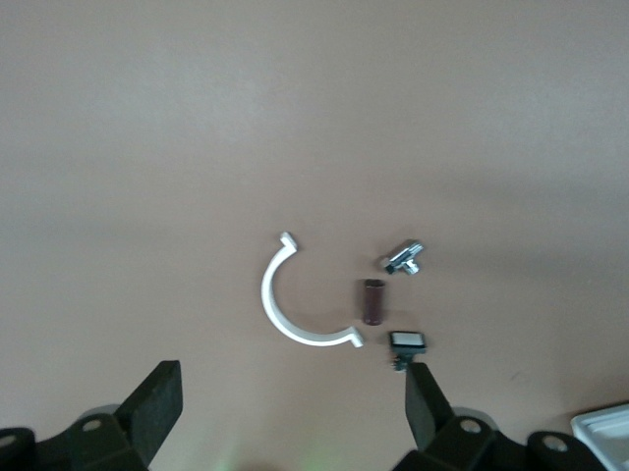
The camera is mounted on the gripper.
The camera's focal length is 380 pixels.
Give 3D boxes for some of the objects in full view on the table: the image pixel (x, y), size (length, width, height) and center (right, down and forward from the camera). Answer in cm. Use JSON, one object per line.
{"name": "dark brown cylinder", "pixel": [373, 288], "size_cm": [6.3, 2.8, 2.6], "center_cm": [8.5, 9.4, 54.6]}
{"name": "white curved plastic hook", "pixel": [352, 335], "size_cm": [19.7, 9.9, 2.1], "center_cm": [-2.1, 9.8, 55.9]}

